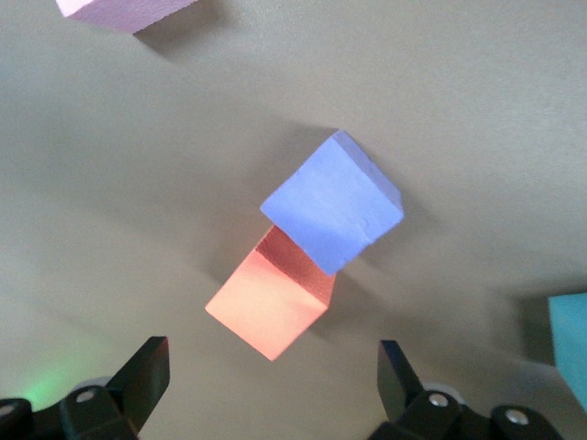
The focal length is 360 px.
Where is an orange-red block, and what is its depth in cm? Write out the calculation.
Position in the image: (278, 292)
Edge pixels: (239, 267), (309, 325)
Apparent size = √((309 − 239)² + (325 − 267)²) = 91 px
Real size ≈ 5.9 cm
Distance = focal length × real size ÷ apparent size = 360 × 5.9 ÷ 91 = 23.3 cm
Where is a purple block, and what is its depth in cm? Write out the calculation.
Position in the image: (339, 203)
Edge pixels: (300, 167), (374, 241)
Apparent size = √((374 − 300)² + (241 − 167)²) = 105 px
Real size ≈ 5.9 cm
Distance = focal length × real size ÷ apparent size = 360 × 5.9 ÷ 105 = 20.2 cm
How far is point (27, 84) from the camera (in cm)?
27.8
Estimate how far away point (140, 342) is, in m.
0.345
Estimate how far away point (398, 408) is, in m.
0.120
